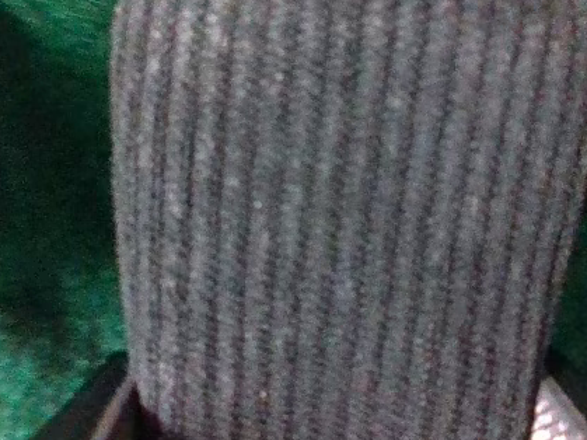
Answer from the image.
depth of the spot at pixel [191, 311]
roughly 9.1 cm
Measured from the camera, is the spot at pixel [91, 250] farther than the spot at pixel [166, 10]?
yes
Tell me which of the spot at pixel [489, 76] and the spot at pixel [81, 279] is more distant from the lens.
the spot at pixel [81, 279]
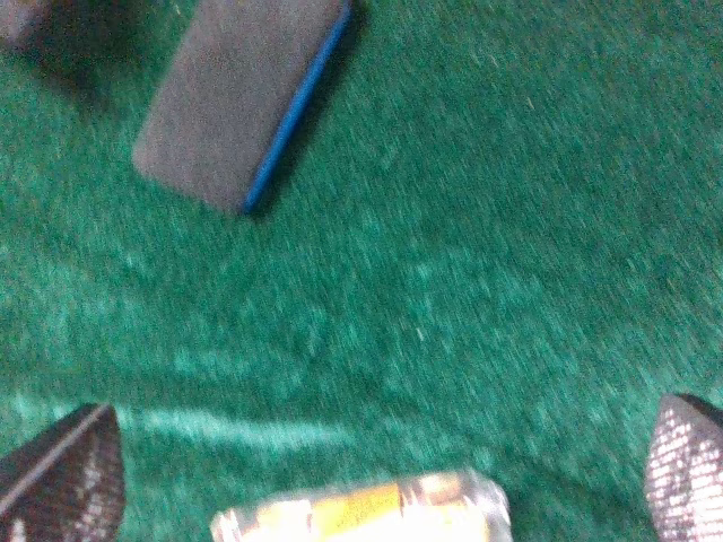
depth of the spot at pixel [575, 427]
roughly 31.9 cm
